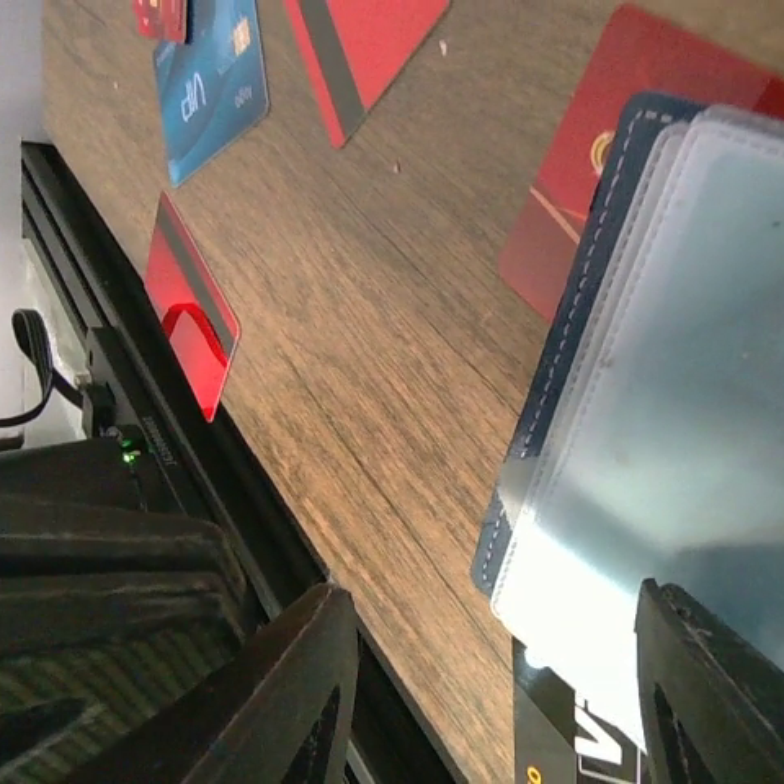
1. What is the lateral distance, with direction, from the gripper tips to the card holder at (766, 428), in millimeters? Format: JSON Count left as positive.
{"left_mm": -35}
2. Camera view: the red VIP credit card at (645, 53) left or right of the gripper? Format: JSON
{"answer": "right"}
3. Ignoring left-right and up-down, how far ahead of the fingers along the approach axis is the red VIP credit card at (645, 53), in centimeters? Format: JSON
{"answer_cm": 4.7}
